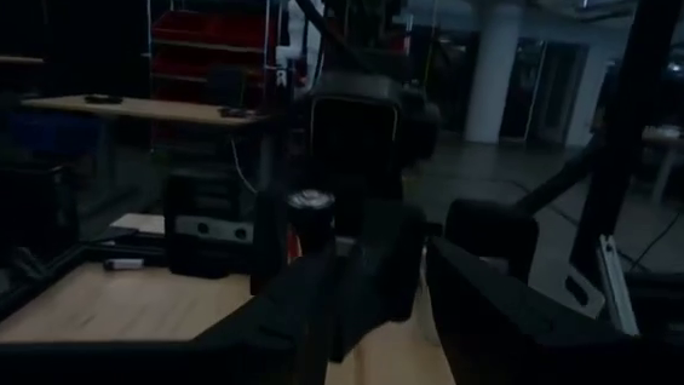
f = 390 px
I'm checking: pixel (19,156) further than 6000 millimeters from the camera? no
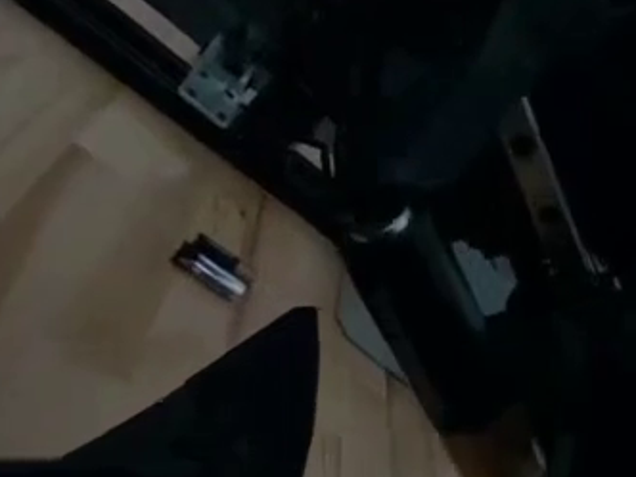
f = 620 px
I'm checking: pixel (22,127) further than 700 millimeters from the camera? no
